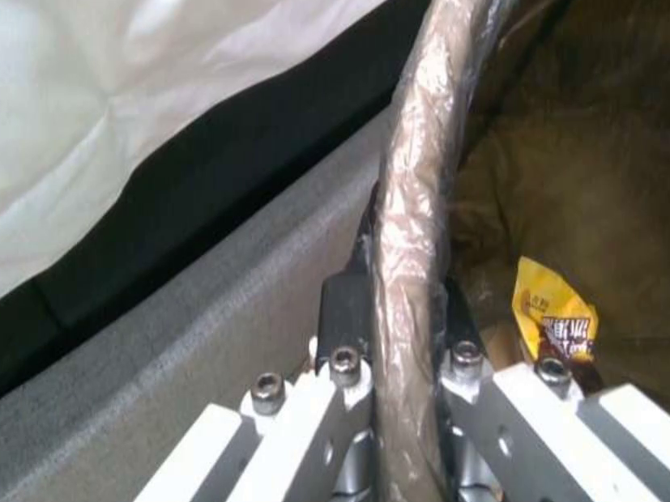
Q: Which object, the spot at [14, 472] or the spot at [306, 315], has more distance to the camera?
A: The spot at [306, 315].
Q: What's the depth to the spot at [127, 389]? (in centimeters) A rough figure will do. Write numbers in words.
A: Twenty-eight centimetres.
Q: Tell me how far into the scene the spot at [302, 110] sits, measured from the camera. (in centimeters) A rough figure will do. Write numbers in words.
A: Thirty-six centimetres.
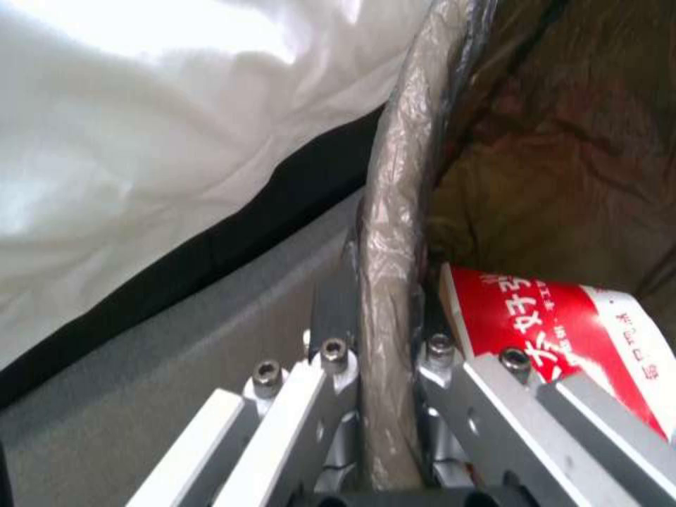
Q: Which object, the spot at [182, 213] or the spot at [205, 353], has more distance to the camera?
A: The spot at [205, 353].
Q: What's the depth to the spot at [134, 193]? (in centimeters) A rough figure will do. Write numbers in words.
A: Twenty-two centimetres.
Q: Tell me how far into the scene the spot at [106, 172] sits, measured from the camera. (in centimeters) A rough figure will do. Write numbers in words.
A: Twenty centimetres.
